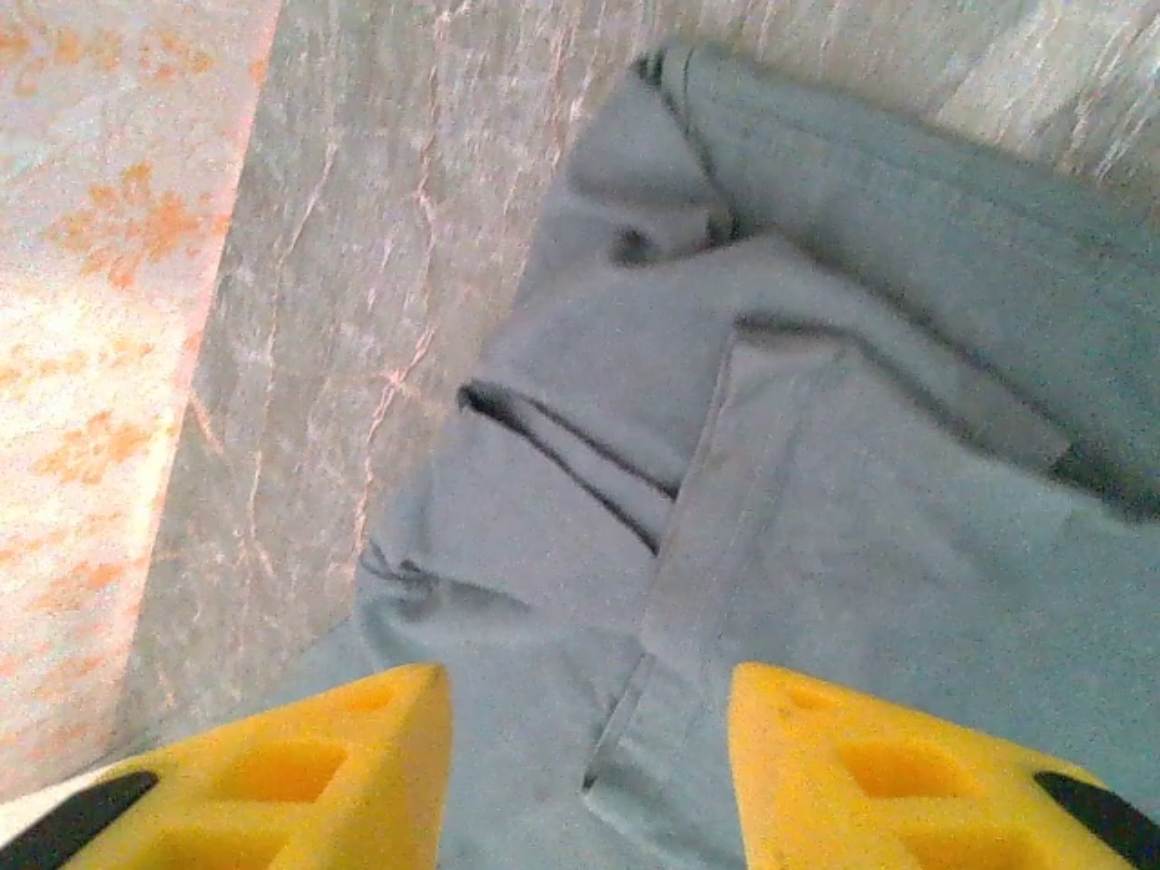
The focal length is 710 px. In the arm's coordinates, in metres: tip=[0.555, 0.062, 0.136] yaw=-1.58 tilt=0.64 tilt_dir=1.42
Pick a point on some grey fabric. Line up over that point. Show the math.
Grey fabric: at (811, 406)
Where the gripper would land: (849, 443)
Offset right in the picture ≈ -0.011 m
Offset up in the picture ≈ 0.008 m
Picture right, in the arm's axes = (cos(yaw), sin(yaw)) = (cos(-1.58), sin(-1.58)) = (-0.009, -1.000)
Picture up, in the arm's axes = (-sin(yaw), cos(yaw)) = (1.000, -0.009)
Move = offset right × picture right + offset up × picture up = -0.011 × (-0.009, -1.000) + 0.008 × (1.000, -0.009) = (0.008, 0.011) m
Target = tip + move = (0.555, 0.062) + (0.008, 0.011) = (0.563, 0.073) m
Distance to move = √(0.008² + 0.011²) = 0.014 m
Already lined up (within 0.02 m)? 0.014 < 0.02, so yes
